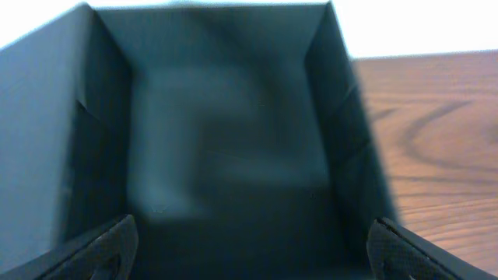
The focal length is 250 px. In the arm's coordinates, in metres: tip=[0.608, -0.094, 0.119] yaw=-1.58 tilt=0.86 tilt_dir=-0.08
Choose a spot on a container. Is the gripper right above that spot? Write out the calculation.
Container: pixel (184, 123)
Going straight down, the gripper lands at: (235, 238)
Error right in the image: about -0.052 m
Error up in the image: about 0.101 m
Image right, in the arm's axes = (cos(yaw), sin(yaw)) = (cos(-1.58), sin(-1.58)) = (-0.009, -1.000)
Image up, in the arm's axes = (-sin(yaw), cos(yaw)) = (1.000, -0.009)
Move = error right * image right + error up * image up = -0.052 * (-0.009, -1.000) + 0.101 * (1.000, -0.009) = (0.101, 0.051) m
New position = tip + move = (0.608, -0.094) + (0.101, 0.051) = (0.709, -0.043) m
Distance to move = sqrt(0.101^2 + 0.051^2) = 0.113 m
Lined up (within 0.02 m)? 0.113 >= 0.02, so no
